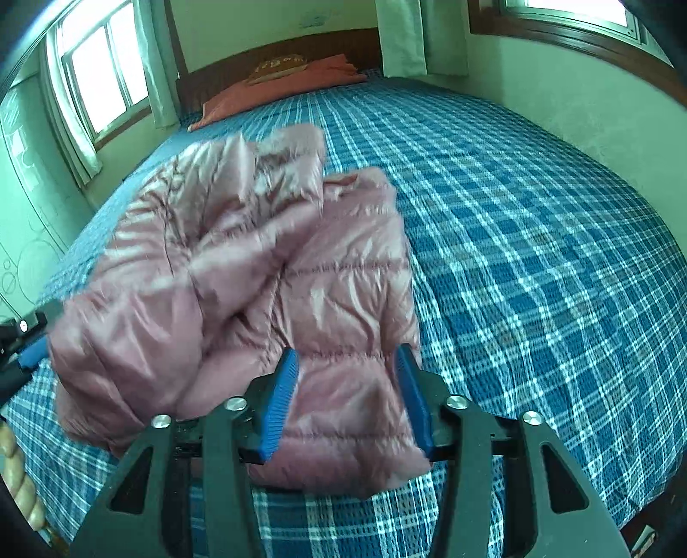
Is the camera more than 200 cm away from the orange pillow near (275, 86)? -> nope
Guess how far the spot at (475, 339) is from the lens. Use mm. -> 165 mm
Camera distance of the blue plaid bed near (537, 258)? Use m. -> 0.200 m
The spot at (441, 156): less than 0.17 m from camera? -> nope
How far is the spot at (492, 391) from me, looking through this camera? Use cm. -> 13.9 cm
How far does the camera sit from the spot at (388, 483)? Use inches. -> 4.0 in
